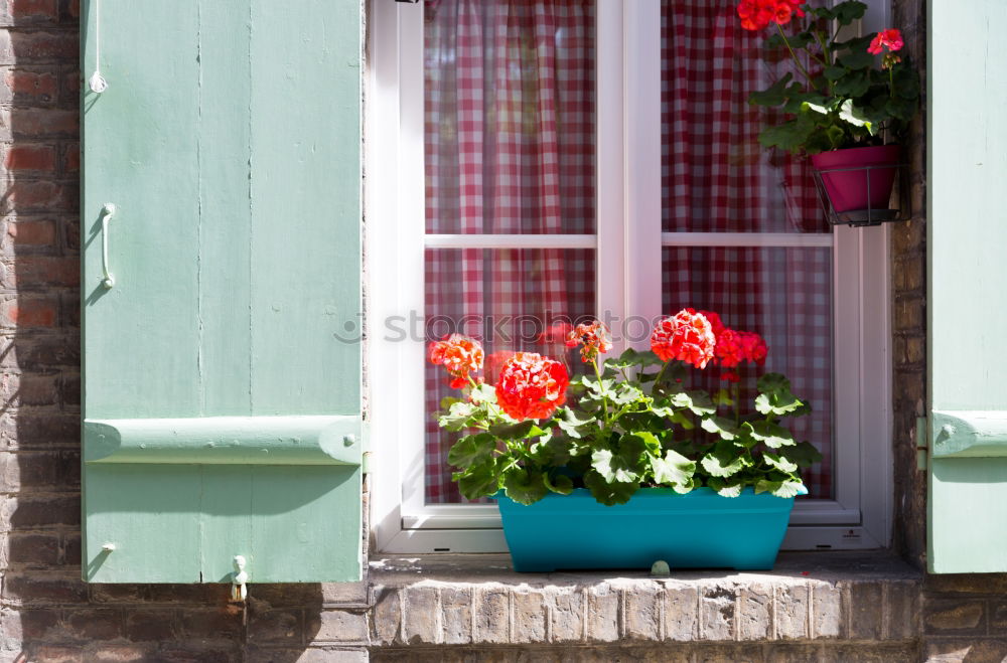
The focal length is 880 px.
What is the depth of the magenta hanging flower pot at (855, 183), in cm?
201.4
